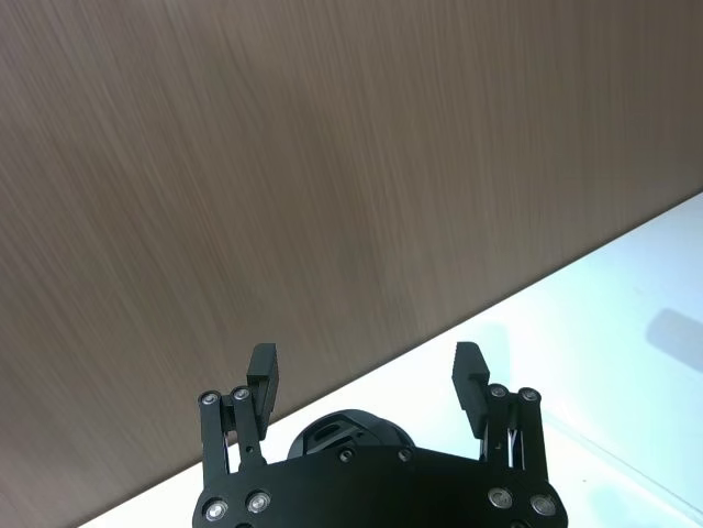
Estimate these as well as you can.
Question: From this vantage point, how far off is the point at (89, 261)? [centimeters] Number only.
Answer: 34.6

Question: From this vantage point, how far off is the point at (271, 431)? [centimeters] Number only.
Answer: 45.6

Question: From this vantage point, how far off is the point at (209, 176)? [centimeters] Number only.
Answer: 36.5

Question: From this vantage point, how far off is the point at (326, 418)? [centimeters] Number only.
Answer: 28.5

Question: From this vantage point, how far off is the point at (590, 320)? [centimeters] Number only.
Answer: 47.6

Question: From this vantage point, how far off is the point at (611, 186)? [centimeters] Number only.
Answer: 58.7

